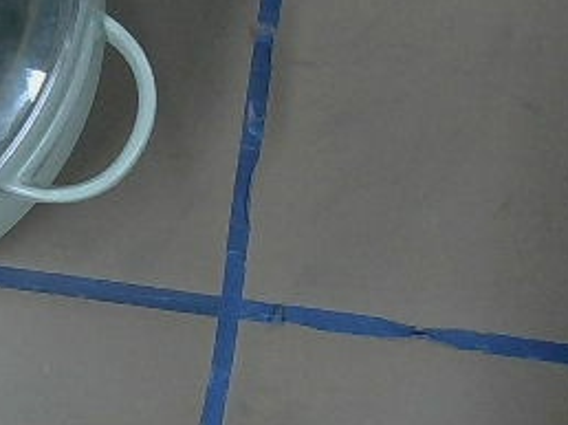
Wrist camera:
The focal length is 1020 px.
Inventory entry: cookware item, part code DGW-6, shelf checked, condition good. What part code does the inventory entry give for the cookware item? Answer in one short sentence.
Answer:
The part code is DGW-6.
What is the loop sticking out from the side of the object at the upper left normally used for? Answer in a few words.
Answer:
Gripping and lifting it
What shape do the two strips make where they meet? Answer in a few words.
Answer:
A cross
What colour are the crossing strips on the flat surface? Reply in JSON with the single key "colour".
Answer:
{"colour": "blue"}
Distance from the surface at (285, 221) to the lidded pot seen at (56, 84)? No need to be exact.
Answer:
167 millimeters.
